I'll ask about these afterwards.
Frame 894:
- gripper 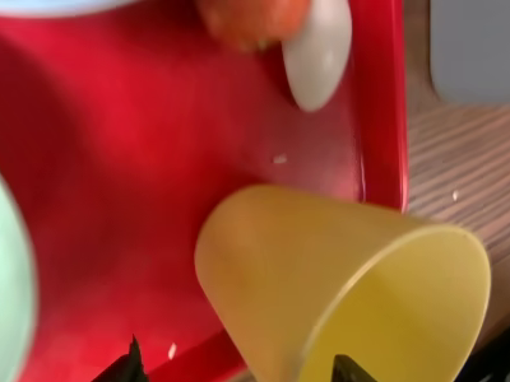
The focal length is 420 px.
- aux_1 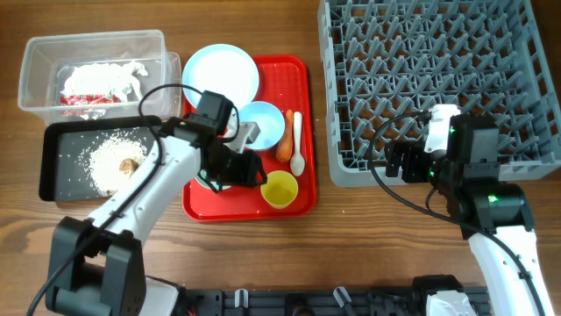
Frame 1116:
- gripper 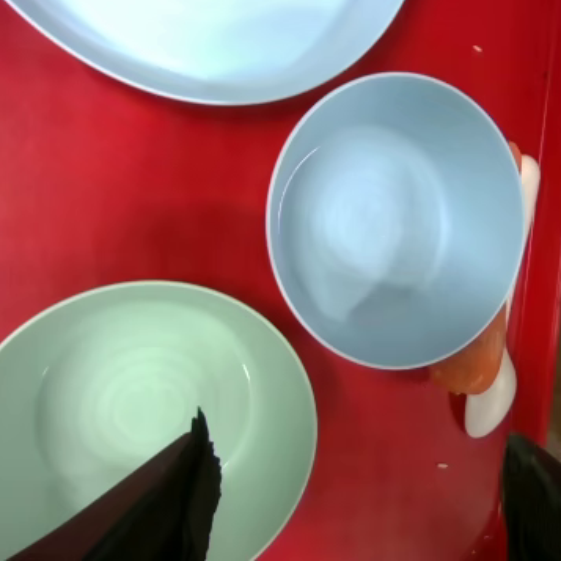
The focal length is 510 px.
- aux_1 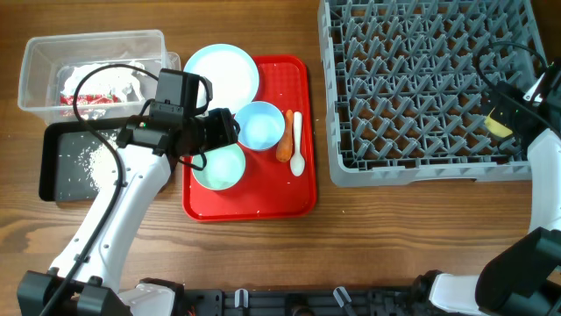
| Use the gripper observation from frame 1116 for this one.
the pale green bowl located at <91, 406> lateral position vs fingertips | Left by 11 centimeters |
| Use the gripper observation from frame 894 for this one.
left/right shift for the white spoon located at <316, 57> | Right by 3 centimeters |
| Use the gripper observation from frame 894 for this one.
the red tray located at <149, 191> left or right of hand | Left |
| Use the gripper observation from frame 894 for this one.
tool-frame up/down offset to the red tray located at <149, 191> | Up by 2 centimeters |
